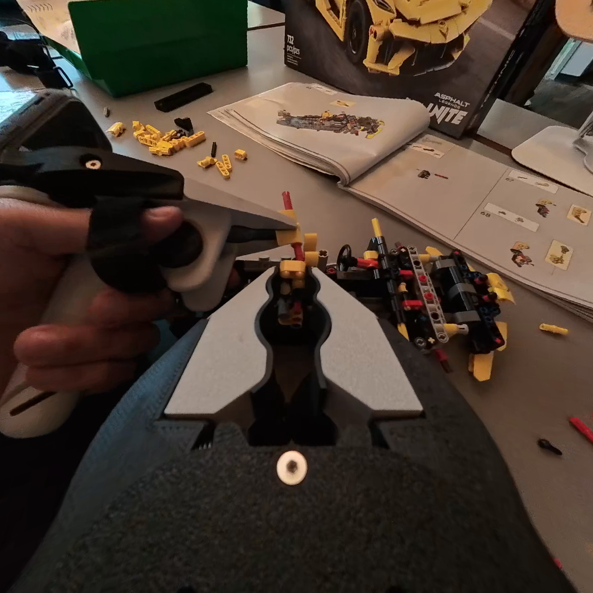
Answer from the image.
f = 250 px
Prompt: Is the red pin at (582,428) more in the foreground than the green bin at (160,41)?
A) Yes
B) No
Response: A

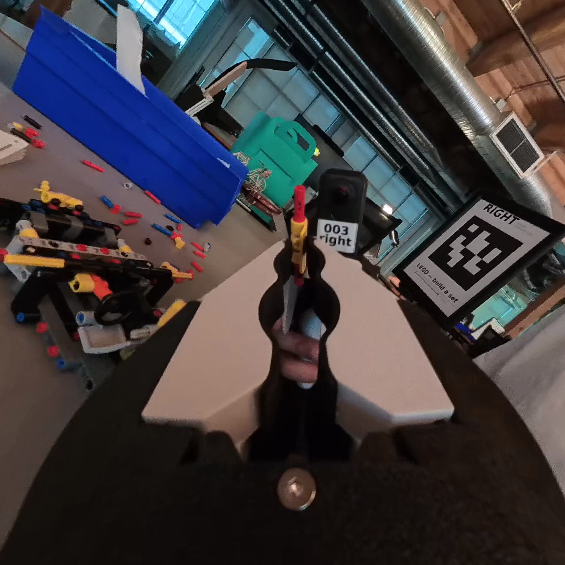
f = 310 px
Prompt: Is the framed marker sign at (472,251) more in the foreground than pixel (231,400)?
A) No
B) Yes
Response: A

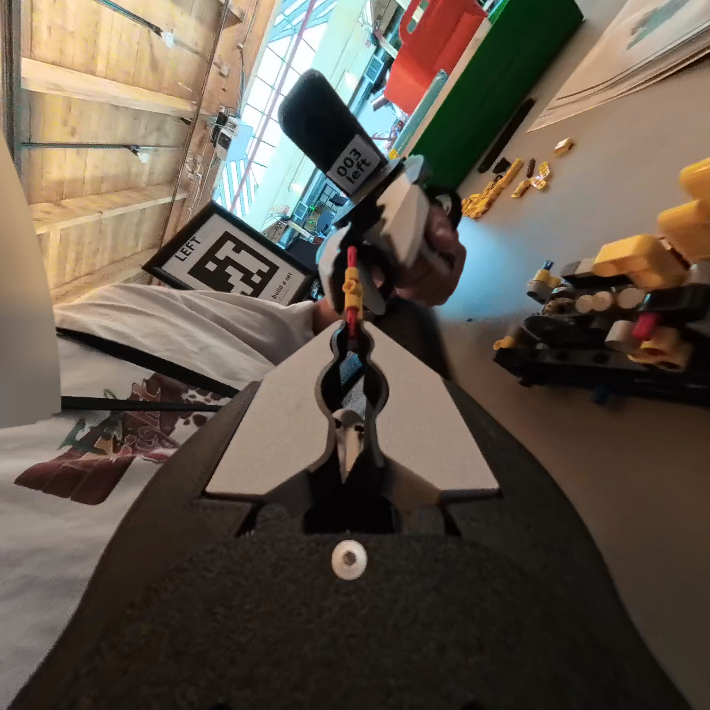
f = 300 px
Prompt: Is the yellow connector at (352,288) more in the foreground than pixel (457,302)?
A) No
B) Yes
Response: B

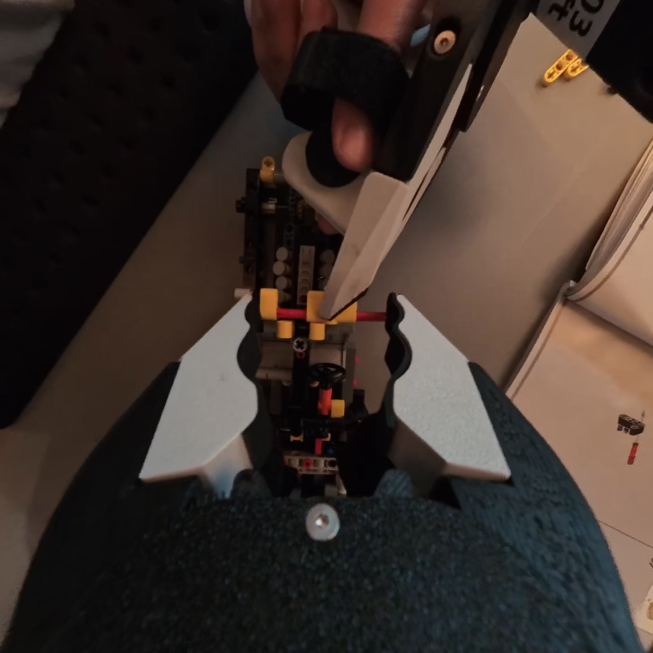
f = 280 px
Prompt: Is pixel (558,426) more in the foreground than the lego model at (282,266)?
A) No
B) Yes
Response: A

